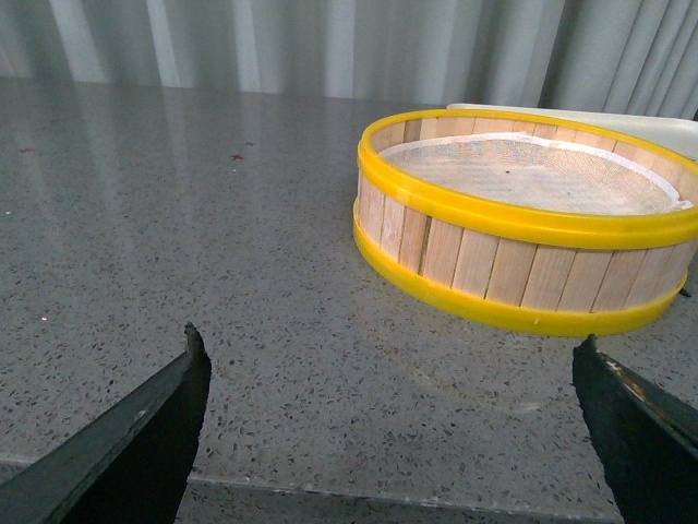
Prompt: The steamer basket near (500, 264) — how far ahead of the fingertips along the approach axis, in centimetres? Format: JSON
Response: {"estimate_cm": 10.9}

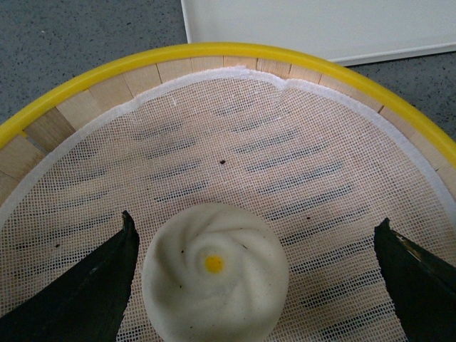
Prompt: The steamer basket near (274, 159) — how far ahead of the fingertips along the approach axis, in centimetres? Format: JSON
Response: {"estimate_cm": 5.9}

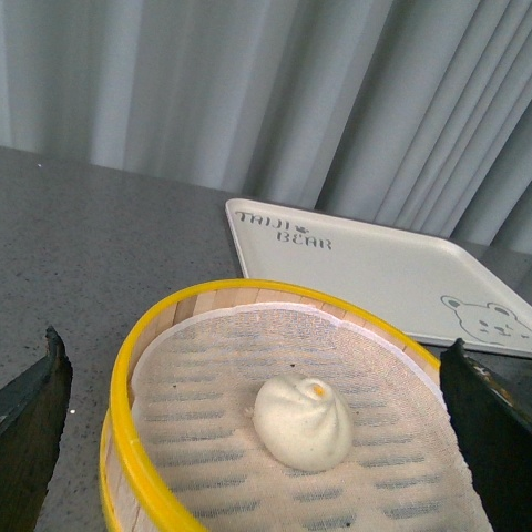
Prompt: The steamer basket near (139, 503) — how far ahead of the fingertips along the approach axis, in centimetres? Format: JSON
Response: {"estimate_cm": 3.1}

